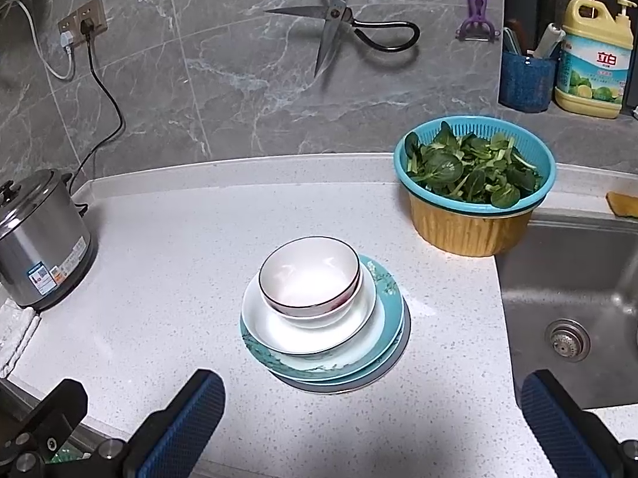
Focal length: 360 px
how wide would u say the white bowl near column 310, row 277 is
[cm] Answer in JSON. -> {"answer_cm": 12.0}
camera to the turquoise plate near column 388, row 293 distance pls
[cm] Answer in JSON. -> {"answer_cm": 46.0}
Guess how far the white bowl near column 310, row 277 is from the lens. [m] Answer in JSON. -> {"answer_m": 0.432}
